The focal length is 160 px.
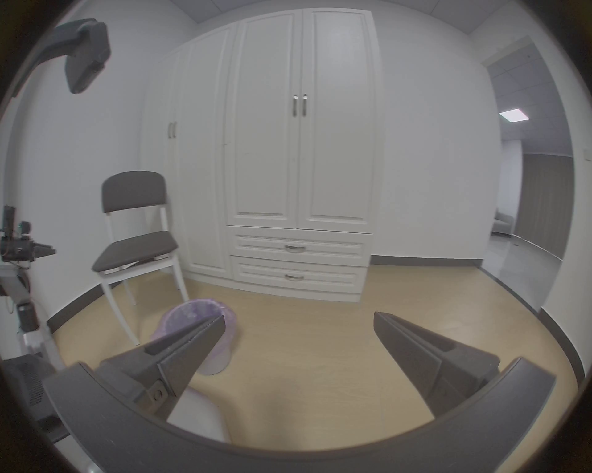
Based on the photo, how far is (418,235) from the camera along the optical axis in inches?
48.54

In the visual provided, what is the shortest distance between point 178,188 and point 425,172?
1840mm

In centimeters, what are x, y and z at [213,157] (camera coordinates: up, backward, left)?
(42.8, -75.3, 44.6)

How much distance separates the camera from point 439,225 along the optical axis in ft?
3.827

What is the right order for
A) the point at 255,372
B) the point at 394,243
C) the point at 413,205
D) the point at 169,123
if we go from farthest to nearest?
the point at 394,243, the point at 413,205, the point at 169,123, the point at 255,372

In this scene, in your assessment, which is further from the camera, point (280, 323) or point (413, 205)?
point (413, 205)

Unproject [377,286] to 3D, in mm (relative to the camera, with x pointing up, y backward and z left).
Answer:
(-365, -1071, -596)

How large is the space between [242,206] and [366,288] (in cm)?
97.5

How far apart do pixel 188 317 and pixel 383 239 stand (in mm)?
1461

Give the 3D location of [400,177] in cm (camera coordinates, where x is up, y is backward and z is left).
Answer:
(48.2, -111.2, -85.2)

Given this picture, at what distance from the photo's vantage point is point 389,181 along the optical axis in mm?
1140

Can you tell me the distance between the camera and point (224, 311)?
20.39 inches

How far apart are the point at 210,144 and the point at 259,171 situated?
34.1cm

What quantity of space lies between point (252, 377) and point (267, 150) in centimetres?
98.4

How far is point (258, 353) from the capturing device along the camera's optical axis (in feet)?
1.928

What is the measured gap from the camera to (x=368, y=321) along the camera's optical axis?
769 millimetres

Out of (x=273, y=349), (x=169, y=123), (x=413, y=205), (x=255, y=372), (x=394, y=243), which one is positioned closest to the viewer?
(x=255, y=372)

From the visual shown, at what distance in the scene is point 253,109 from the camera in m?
0.648

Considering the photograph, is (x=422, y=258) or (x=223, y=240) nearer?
(x=223, y=240)

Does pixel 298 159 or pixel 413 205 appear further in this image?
pixel 413 205

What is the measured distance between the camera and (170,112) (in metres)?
0.688

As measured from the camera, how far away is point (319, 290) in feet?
2.977

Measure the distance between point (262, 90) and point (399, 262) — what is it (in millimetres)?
1682
